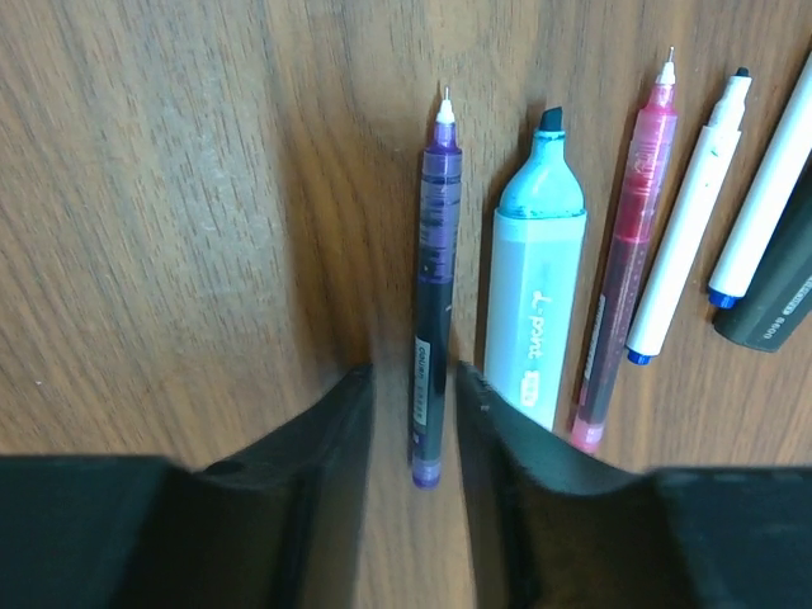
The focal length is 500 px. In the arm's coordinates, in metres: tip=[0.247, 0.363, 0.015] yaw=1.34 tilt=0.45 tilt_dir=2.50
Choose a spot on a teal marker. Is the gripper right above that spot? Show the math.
Teal marker: pixel (539, 225)
Where the gripper would land: (411, 372)
Gap right in the image ≈ 0.030 m
Gap up in the image ≈ 0.047 m
Image right, in the arm's axes = (cos(yaw), sin(yaw)) = (cos(1.34), sin(1.34)) = (0.229, 0.973)
Image up, in the arm's axes = (-sin(yaw), cos(yaw)) = (-0.973, 0.229)
Move = gap right * image right + gap up * image up = 0.030 * (0.229, 0.973) + 0.047 * (-0.973, 0.229) = (-0.039, 0.040) m
Target = tip + move = (0.247, 0.363) + (-0.039, 0.040) = (0.208, 0.403) m
Distance to move = sqrt((-0.039)^2 + 0.040^2) = 0.056 m
Lined up (within 0.02 m)? 0.056 >= 0.02, so no
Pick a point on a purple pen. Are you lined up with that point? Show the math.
Purple pen: pixel (440, 187)
Where the gripper would land: (411, 372)
Gap right in the image ≈ 0.006 m
Gap up in the image ≈ 0.056 m
Image right, in the arm's axes = (cos(yaw), sin(yaw)) = (cos(1.34), sin(1.34)) = (0.229, 0.973)
Image up, in the arm's axes = (-sin(yaw), cos(yaw)) = (-0.973, 0.229)
Move = gap right * image right + gap up * image up = 0.006 * (0.229, 0.973) + 0.056 * (-0.973, 0.229) = (-0.053, 0.019) m
Target = tip + move = (0.247, 0.363) + (-0.053, 0.019) = (0.194, 0.382) m
Distance to move = sqrt((-0.053)^2 + 0.019^2) = 0.056 m
Lined up (within 0.02 m)? 0.056 >= 0.02, so no
